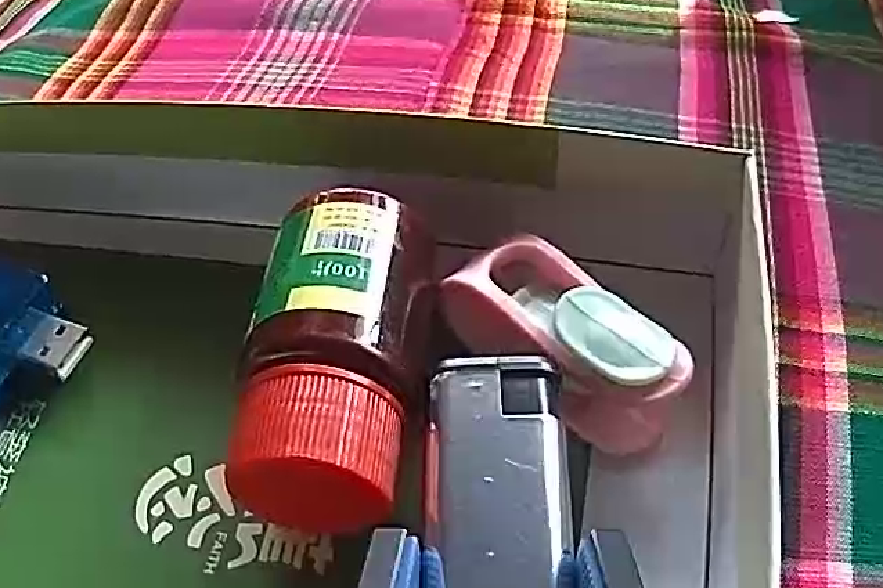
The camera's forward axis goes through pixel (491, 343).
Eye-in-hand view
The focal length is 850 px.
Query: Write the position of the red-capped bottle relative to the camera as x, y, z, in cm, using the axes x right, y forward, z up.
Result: (-2.5, 13.3, -0.2)
